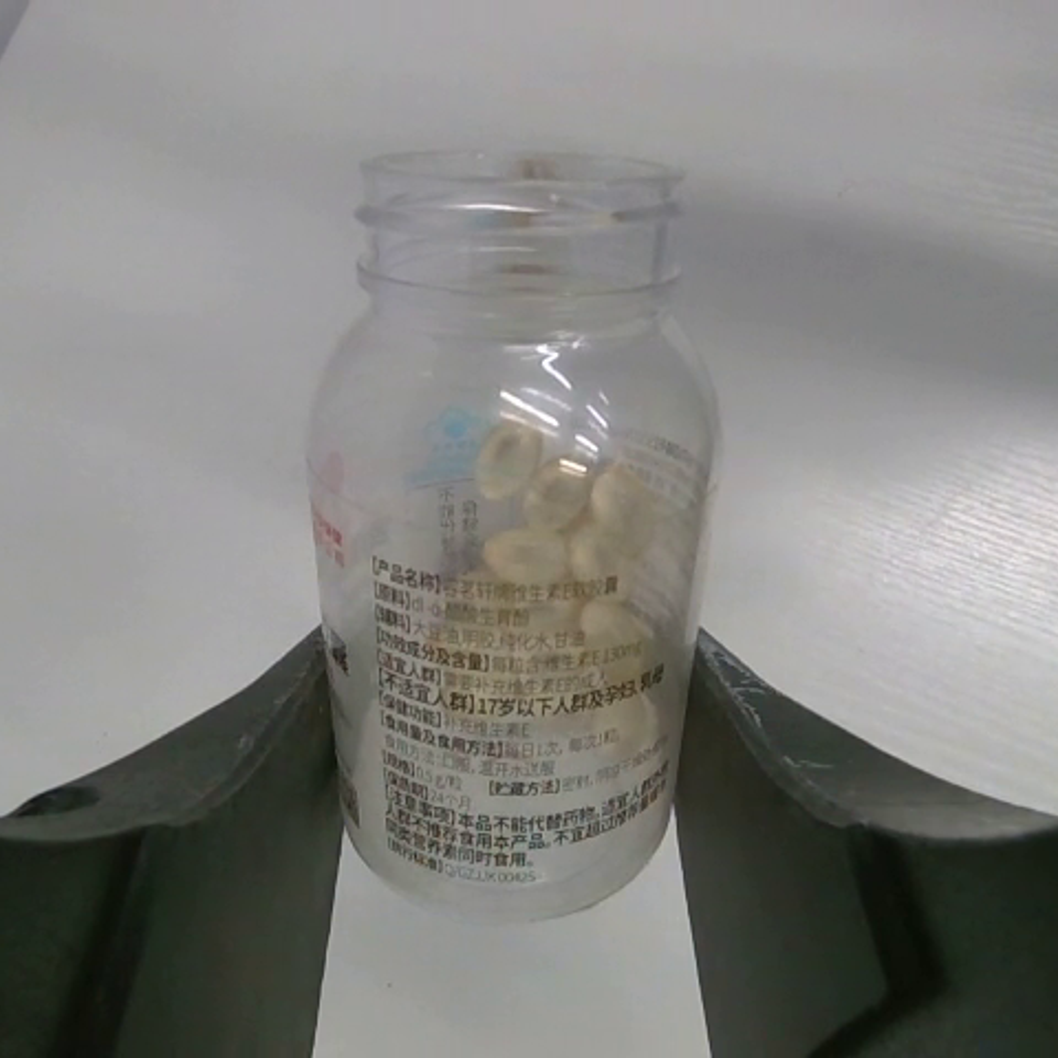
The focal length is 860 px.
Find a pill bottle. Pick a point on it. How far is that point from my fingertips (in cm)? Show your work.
Where the fingertips would meet: pixel (517, 638), depth ≈ 14.9 cm
Pill bottle: pixel (512, 446), depth ≈ 9.9 cm
Ahead = object depth − fingertip depth = 9.9 − 14.9 = -5.0 cm
Right of the fingertips ≈ 0.0 cm
Down from the fingertips ≈ -2.8 cm
Distance = √(ahead² + right² + down²) = √((-5.0)² + 0.0² + (-2.8)²) = 5.7 cm
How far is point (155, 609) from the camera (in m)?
0.427
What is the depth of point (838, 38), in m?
0.392
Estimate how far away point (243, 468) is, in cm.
43.0
